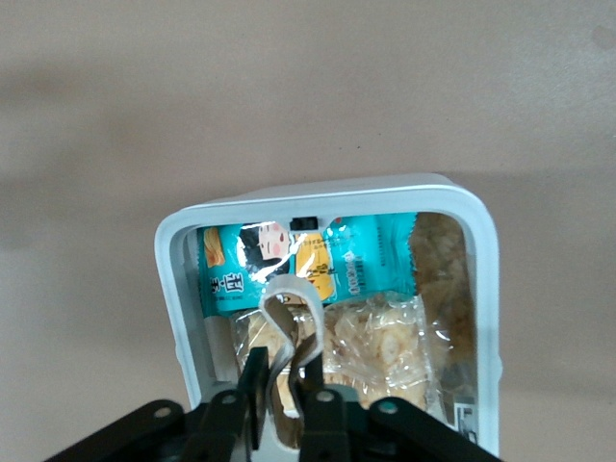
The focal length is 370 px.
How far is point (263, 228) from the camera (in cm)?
18.4
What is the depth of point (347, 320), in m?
0.171
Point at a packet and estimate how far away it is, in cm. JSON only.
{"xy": [360, 255], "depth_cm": 16.9}
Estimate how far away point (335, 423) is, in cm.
10.1
